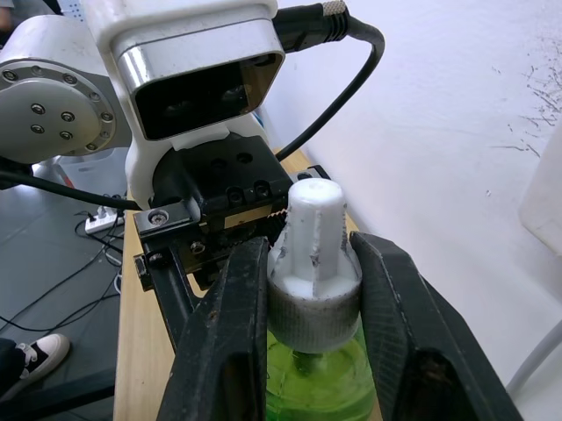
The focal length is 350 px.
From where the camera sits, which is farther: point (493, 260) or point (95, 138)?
point (493, 260)

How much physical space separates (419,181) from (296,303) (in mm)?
273

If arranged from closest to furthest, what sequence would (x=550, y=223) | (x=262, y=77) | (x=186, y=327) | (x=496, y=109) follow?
(x=186, y=327), (x=262, y=77), (x=550, y=223), (x=496, y=109)

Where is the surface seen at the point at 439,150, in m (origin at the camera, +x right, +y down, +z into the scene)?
(0.132, -0.051, 0.282)

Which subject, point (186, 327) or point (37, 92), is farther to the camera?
point (37, 92)

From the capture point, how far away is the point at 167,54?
7.6 centimetres

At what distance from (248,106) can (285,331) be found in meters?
0.066

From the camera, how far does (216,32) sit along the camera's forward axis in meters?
0.079

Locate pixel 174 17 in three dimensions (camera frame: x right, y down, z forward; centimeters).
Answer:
(-2.4, -4.3, 7.6)

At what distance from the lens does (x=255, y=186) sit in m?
0.123

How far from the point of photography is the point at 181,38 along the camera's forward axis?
0.251ft

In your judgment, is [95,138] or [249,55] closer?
[249,55]

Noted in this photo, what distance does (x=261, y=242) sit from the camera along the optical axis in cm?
8.7

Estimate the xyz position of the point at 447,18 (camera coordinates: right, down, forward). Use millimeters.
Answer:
(118, -136, 237)

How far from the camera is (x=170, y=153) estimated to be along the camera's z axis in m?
0.124

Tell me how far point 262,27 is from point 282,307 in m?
0.069

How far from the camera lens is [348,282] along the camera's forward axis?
0.083 metres

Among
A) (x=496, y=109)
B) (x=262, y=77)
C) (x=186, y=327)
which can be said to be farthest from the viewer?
(x=496, y=109)

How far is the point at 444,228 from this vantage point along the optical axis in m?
0.303

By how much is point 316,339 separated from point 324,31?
0.089 metres

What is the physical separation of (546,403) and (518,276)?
7.8 centimetres

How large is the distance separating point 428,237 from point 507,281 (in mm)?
84

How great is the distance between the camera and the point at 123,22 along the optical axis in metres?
0.074
